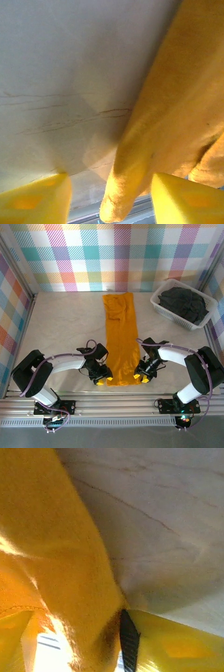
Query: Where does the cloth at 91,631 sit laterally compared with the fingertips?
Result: About 4 mm right, I think.
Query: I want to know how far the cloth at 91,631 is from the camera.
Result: 85 mm.
